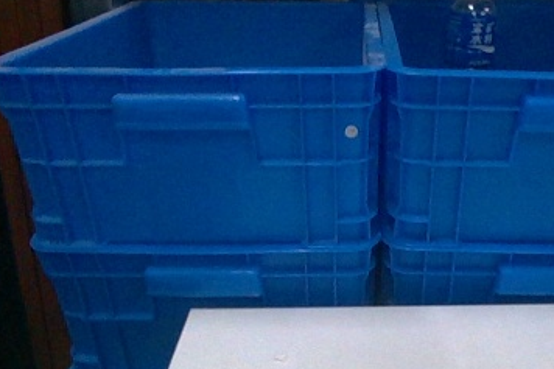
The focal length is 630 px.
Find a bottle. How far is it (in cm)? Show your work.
Position in the image: (473, 21)
Opposite edges: (452, 17), (494, 17)
Size in the image = 494 - 452 = 42 px
True size: about 5.2 cm
Depth = focal length * true size / size in the image = 630 * 5.2 / 42 = 78.0 cm
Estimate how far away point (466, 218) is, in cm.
56.4
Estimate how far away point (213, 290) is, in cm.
56.8
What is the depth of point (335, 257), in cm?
57.0
